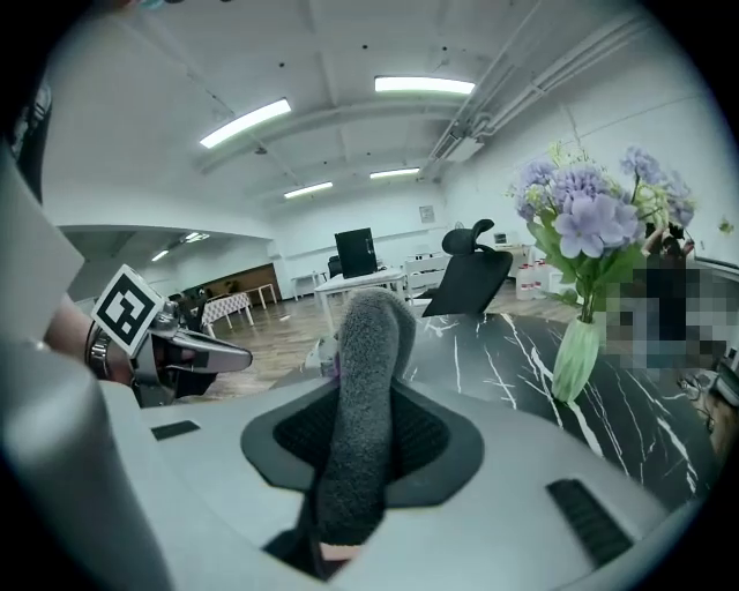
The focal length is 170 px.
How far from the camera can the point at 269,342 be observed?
246.8cm

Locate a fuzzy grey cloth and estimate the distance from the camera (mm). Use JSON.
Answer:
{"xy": [360, 393], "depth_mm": 82}

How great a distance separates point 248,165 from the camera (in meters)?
2.726

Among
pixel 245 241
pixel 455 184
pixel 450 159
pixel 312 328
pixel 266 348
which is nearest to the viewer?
pixel 266 348

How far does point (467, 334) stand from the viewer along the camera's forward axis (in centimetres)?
40.7

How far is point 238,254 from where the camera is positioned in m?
5.055

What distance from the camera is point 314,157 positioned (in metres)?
3.269

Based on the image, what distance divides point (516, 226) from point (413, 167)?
8.913 feet

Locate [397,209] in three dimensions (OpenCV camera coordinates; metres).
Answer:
(0.868, -2.600, 5.092)

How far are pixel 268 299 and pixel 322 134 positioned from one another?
505.9cm

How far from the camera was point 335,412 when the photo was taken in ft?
0.278

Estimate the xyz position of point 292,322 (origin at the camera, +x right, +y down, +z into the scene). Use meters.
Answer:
(-1.539, 0.595, 3.281)

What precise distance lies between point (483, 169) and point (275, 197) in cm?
555.9

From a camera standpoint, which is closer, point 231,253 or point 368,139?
point 368,139

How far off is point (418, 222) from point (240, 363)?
5751 millimetres

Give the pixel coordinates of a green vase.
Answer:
(574,357)

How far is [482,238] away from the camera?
3496mm

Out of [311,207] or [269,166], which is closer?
[269,166]

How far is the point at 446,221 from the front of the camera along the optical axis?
5.187 m
